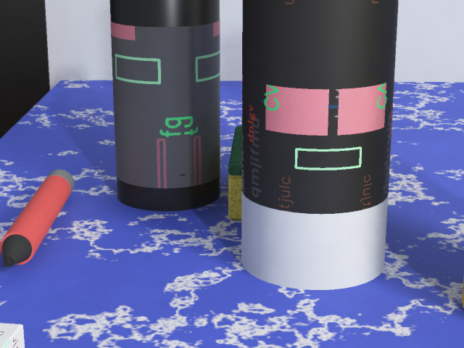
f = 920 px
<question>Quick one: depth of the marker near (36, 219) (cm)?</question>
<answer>50.8cm</answer>
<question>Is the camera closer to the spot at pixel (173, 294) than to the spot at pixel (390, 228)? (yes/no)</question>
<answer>yes</answer>
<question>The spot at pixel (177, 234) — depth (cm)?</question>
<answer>53.3cm</answer>
